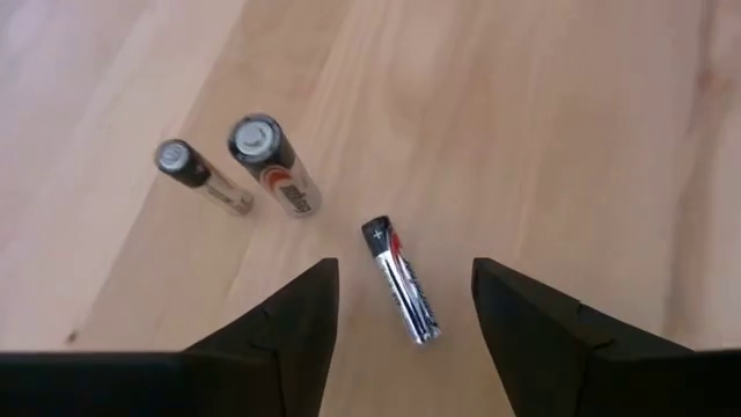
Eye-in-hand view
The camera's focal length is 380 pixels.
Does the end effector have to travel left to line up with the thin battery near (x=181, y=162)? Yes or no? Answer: yes
